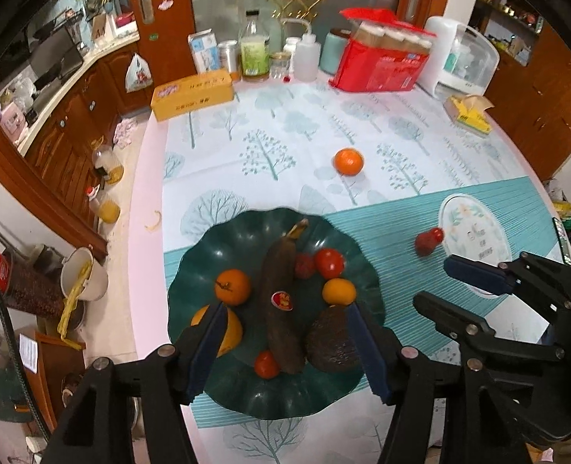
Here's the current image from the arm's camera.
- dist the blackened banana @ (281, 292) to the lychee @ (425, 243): 21 cm.
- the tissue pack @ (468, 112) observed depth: 45 cm.
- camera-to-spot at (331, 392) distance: 20 cm.
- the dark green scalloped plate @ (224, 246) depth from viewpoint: 28 cm.
